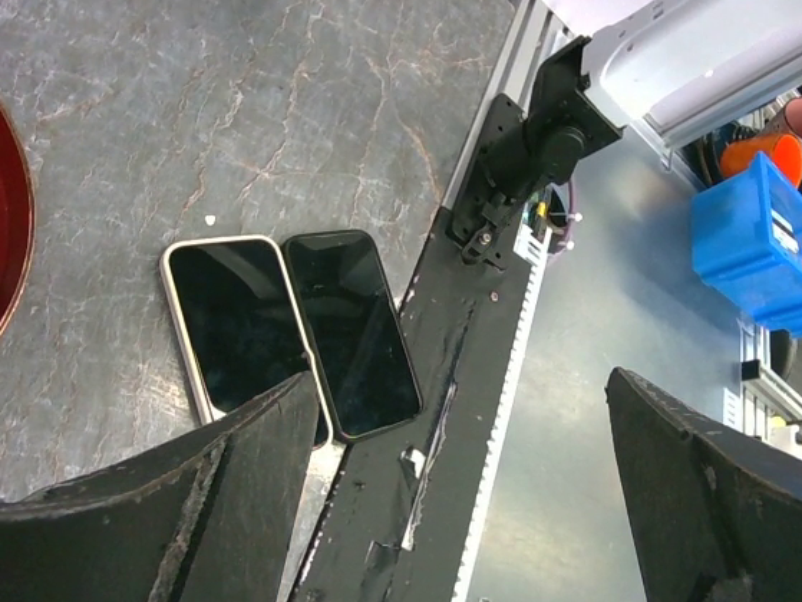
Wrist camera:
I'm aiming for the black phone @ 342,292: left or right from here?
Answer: Left, no doubt.
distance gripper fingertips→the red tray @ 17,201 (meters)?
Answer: Looks like 0.281 m.
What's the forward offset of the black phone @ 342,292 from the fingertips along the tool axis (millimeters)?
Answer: 186 mm more.
